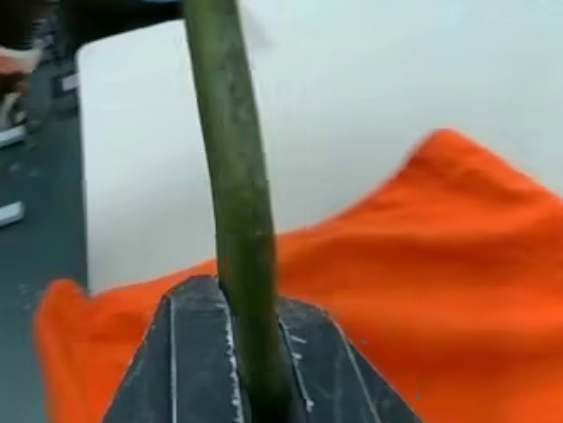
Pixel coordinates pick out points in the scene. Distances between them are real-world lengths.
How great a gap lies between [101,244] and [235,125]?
12.53 inches

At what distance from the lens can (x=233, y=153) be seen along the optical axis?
0.075m

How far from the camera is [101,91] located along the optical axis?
1.693ft

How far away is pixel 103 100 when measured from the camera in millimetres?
506

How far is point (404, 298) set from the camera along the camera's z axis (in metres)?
0.293

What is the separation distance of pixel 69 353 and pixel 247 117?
23.2cm

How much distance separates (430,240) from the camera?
0.306m

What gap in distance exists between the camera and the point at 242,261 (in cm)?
7.6

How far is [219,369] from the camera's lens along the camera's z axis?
68mm

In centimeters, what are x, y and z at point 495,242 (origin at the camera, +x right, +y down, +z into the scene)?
(8.8, 1.3, 29.5)

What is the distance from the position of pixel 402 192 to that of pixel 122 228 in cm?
15.7

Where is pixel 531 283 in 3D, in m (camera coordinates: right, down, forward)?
(0.098, 0.029, 0.282)

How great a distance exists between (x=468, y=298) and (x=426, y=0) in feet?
1.015

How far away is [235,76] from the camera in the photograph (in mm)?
75

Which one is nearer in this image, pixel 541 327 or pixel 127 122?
pixel 541 327

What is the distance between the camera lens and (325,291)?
0.998ft

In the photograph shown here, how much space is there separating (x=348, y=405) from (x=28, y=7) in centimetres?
24.9

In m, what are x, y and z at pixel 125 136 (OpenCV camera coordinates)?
(-0.107, -0.052, 0.460)
